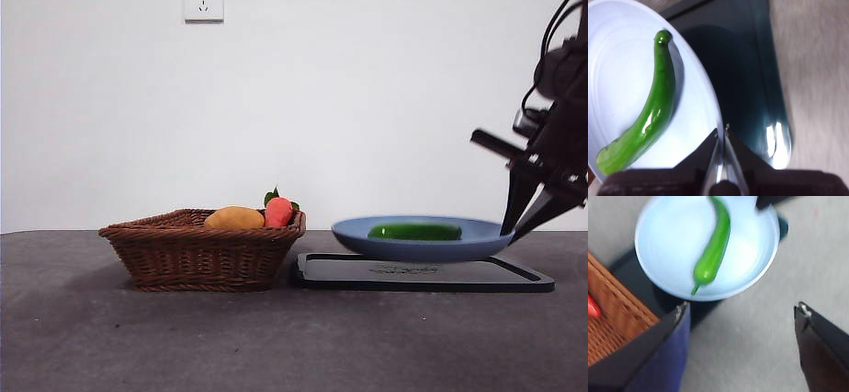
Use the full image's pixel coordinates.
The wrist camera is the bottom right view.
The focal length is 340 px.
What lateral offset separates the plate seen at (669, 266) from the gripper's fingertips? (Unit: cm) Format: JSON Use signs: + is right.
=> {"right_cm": -10.3}
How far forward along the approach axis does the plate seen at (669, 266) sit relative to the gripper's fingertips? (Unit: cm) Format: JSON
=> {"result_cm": 32.7}
